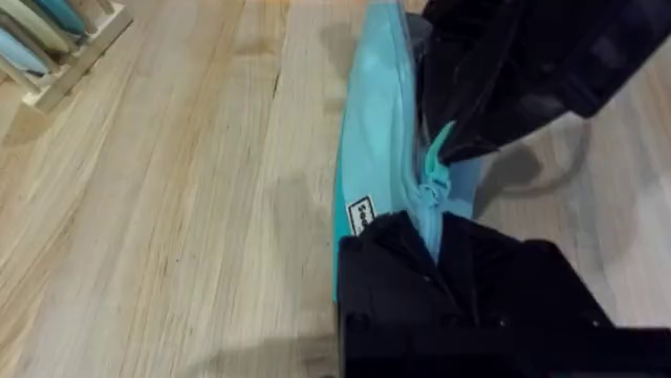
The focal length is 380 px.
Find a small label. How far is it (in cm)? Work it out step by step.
Pixel: (360, 210)
Opposite edges: (349, 221), (374, 209)
Apparent size = sqrt((374 - 349)^2 + (221 - 209)^2) = 28 px
Real size: about 1.6 cm
Depth = focal length * real size / apparent size = 380 * 1.6 / 28 = 21.7 cm
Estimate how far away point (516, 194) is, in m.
0.282
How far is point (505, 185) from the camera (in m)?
0.286
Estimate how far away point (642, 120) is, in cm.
30.3
